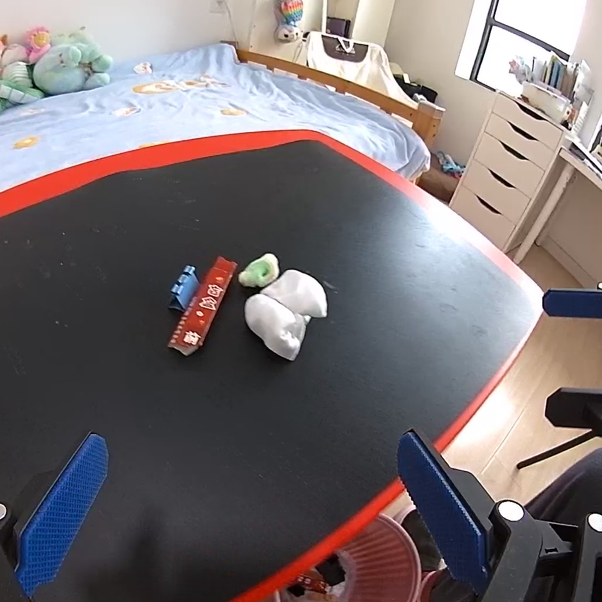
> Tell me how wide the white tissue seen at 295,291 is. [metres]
Around 0.042 m.
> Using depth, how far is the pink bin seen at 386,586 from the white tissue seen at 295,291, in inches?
Around 19.4 in.
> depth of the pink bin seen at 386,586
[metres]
Around 0.434 m.
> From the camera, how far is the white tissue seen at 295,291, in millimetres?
Around 249 mm.
